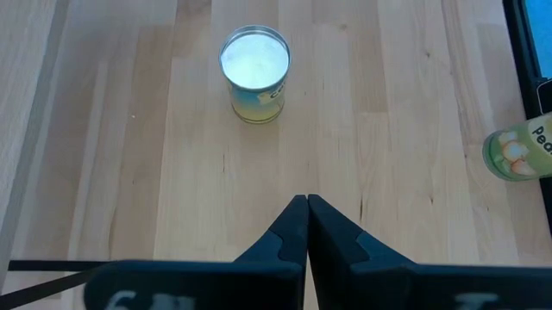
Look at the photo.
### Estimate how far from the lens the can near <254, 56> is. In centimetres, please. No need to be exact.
27

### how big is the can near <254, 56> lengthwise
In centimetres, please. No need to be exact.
11

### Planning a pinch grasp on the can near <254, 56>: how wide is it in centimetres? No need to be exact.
6

